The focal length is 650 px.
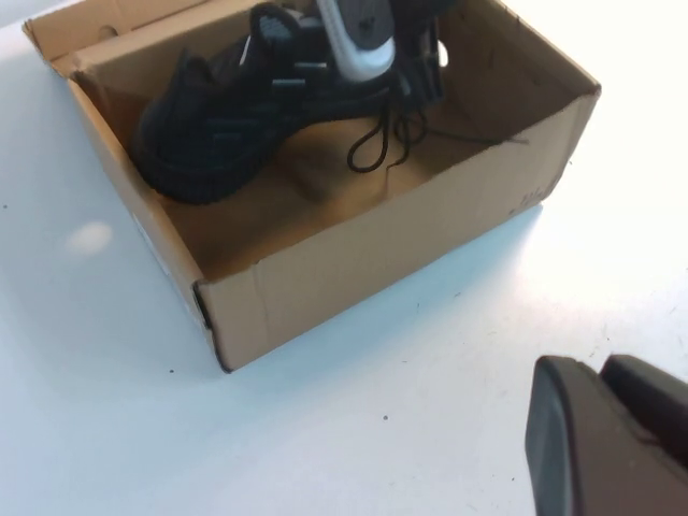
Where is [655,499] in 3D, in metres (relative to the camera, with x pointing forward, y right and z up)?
(0.066, 0.032, -0.023)

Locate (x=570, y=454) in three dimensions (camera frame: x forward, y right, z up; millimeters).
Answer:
(78, 27, -21)

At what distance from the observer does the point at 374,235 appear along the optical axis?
0.429m

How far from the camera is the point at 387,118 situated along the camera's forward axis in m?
0.548

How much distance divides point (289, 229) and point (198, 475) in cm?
20.9

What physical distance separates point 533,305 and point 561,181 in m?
0.133

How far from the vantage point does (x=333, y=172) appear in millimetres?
580

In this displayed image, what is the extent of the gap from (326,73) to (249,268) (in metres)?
0.142

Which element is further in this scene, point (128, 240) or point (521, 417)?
point (128, 240)

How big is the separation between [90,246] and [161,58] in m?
0.163

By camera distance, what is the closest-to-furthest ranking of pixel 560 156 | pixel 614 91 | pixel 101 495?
pixel 101 495
pixel 560 156
pixel 614 91

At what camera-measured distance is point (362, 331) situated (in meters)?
0.503

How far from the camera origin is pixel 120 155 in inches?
17.07

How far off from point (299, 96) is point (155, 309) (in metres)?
0.201

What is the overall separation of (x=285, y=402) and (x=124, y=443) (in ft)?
0.376

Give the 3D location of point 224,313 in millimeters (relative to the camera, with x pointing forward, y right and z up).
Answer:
(397, -71, -25)

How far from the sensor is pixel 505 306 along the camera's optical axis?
51.6cm

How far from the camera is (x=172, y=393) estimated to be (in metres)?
0.476

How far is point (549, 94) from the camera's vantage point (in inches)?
20.34

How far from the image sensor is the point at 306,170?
1.906 ft

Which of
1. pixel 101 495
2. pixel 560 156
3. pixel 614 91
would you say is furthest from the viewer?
pixel 614 91

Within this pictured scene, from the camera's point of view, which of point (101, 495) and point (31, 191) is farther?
point (31, 191)
